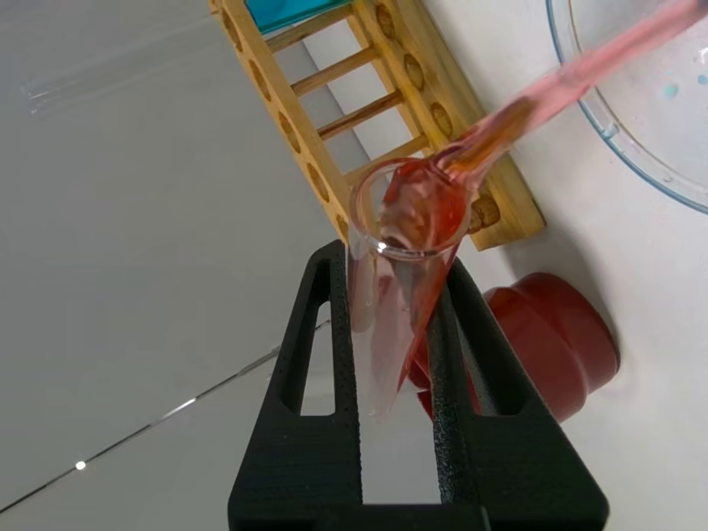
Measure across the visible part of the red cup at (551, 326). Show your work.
Physical size: about 6.7 cm
Edge pixels: (521, 279), (592, 391)
Apparent size = sqrt((592 - 521)^2 + (391 - 279)^2) = 133 px
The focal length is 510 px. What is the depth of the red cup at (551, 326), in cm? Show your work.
Distance = focal length * physical size / apparent size = 510 * 6.7 / 133 = 25.7 cm
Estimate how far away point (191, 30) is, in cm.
45.9
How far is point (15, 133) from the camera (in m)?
0.438
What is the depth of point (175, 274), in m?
0.451
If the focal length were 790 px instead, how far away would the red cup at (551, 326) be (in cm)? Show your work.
Distance = focal length * physical size / apparent size = 790 * 6.7 / 133 = 39.8 cm
